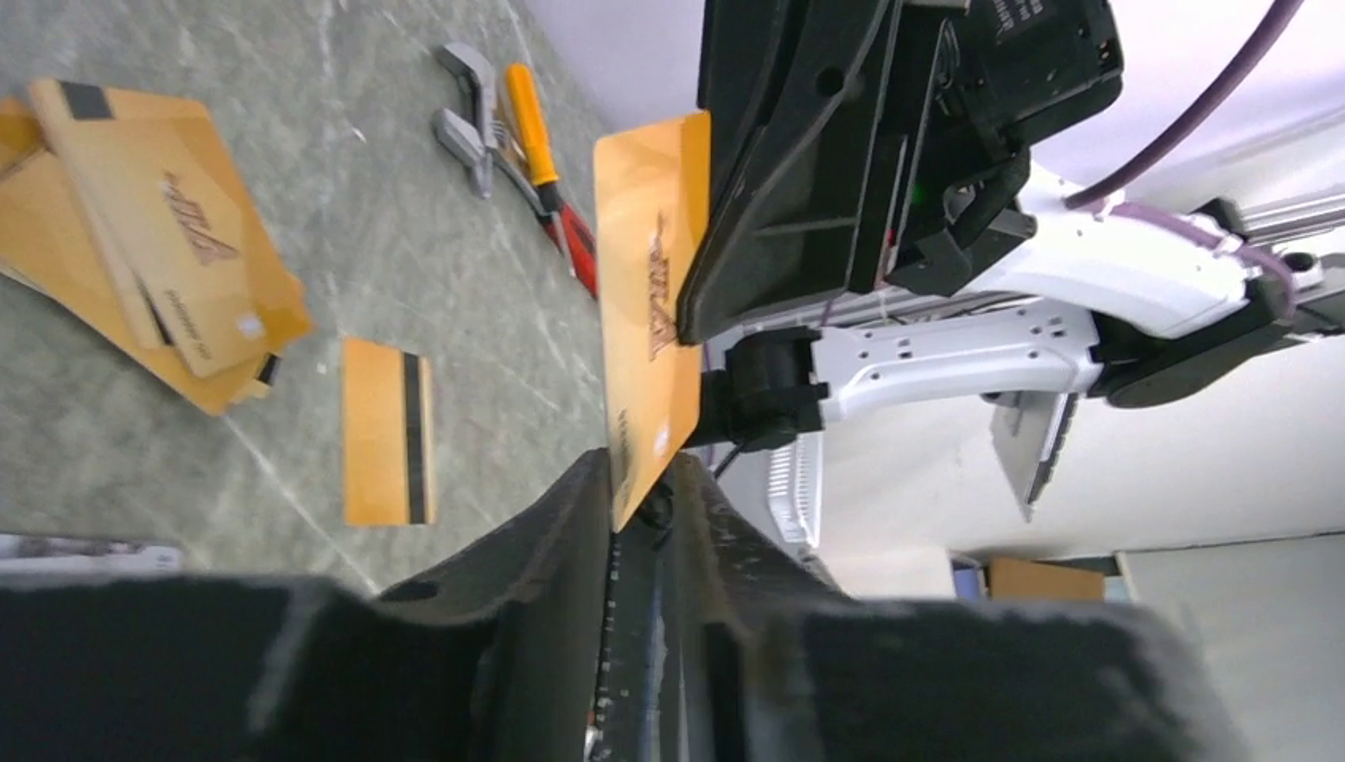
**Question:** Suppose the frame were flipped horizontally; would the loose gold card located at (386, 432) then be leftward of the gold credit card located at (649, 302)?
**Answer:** no

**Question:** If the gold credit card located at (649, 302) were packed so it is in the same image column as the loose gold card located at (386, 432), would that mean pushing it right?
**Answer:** no

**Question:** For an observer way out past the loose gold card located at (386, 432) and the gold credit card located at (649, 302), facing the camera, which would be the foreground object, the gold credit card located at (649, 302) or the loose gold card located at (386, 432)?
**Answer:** the loose gold card

